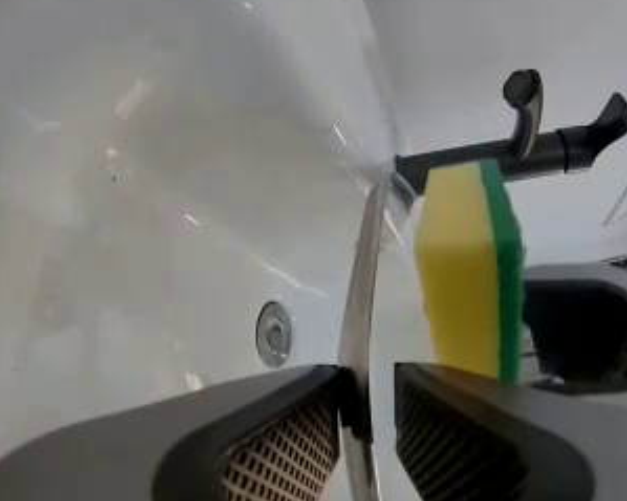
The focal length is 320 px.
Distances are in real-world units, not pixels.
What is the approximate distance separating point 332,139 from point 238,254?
0.118 meters

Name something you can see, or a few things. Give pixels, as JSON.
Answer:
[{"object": "glass pot lid", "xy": [365, 263]}]

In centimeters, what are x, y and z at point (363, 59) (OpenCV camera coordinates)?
(3.3, -13.7, 20.0)

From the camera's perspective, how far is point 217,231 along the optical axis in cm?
22.1

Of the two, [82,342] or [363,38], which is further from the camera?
[363,38]

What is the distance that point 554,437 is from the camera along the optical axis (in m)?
0.051

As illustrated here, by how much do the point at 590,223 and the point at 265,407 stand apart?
2.313 ft

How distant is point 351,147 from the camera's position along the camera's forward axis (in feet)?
0.642

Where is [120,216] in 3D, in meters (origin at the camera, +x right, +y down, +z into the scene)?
(-0.099, -0.015, 0.154)

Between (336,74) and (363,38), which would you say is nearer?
(336,74)

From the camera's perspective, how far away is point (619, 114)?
0.143m

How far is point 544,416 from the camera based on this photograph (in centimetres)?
5.9

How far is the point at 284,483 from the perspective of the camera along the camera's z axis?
0.080m

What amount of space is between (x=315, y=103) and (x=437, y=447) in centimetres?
15.9

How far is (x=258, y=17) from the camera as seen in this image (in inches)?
4.32

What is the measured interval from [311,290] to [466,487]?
0.946ft

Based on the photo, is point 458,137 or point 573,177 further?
point 573,177

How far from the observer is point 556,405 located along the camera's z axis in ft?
0.200
